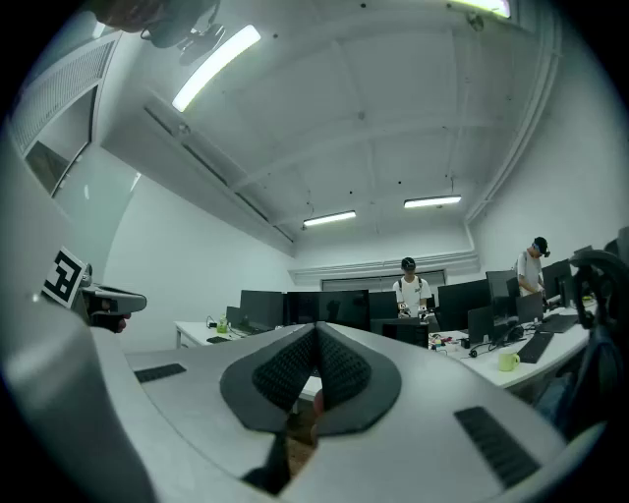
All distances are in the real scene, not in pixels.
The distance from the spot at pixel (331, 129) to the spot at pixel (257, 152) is 4 feet.
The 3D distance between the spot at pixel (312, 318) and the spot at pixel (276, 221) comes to 12 feet.
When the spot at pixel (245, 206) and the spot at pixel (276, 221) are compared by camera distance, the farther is the spot at pixel (276, 221).
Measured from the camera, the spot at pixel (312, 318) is 3 feet away.
